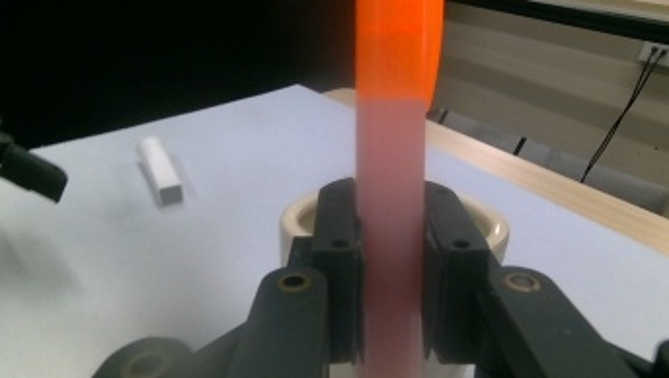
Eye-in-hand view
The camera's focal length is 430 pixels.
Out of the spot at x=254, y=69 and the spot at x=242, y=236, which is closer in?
Closer: the spot at x=242, y=236
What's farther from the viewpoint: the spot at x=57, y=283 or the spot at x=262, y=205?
Farther: the spot at x=262, y=205
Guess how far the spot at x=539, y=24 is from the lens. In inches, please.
The spot at x=539, y=24 sits about 53.0 inches away.
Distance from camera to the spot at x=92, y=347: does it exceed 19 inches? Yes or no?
No.
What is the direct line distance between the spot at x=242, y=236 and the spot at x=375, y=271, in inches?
About 10.3 inches.
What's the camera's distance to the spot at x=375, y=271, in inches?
About 3.4 inches from the camera.
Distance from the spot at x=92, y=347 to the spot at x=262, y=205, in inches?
Best guess: 6.5 inches.
